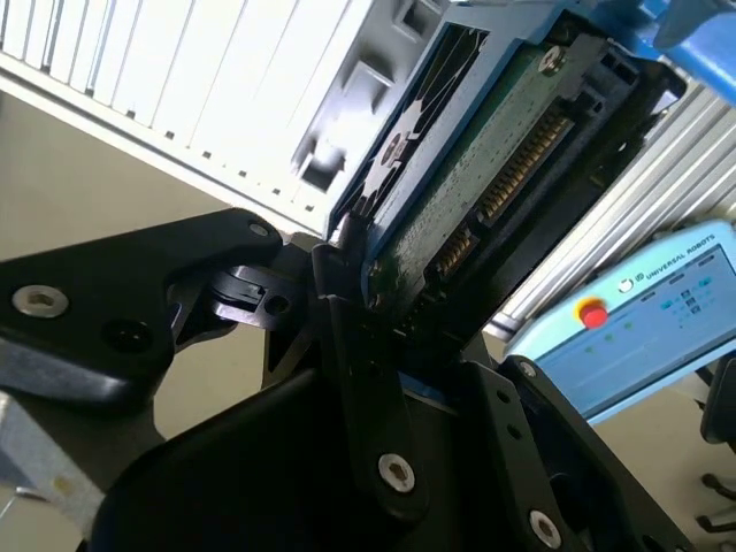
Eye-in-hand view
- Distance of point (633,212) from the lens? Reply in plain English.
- 20 in or so.
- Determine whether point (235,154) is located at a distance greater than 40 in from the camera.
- No.
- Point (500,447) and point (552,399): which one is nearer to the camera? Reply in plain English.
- Point (500,447).
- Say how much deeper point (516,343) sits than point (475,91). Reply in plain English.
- 18 in farther.
